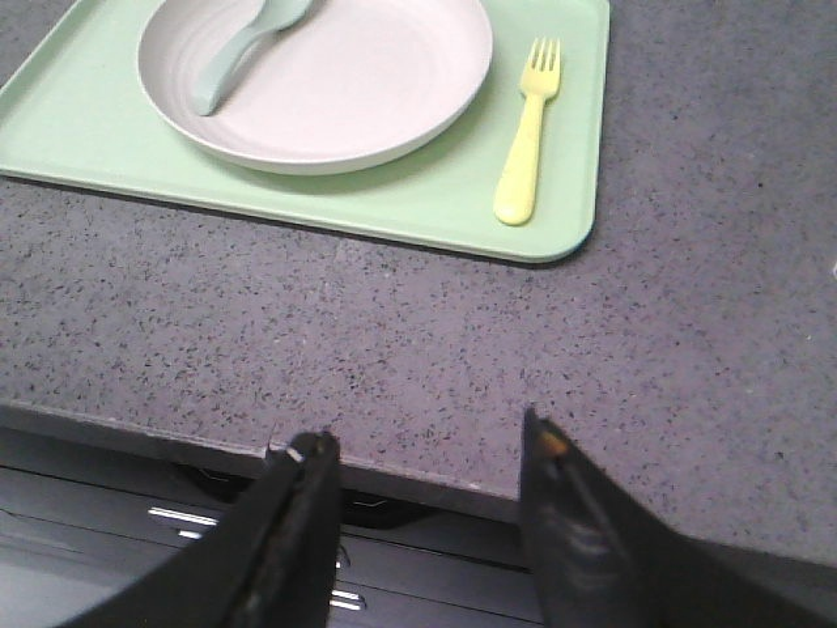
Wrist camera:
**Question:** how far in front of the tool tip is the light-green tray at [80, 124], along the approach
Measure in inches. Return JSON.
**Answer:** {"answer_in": 12.7}

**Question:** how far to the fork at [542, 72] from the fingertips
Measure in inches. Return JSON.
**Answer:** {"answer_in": 14.8}

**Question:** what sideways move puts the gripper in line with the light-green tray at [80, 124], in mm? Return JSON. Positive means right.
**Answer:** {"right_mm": -216}

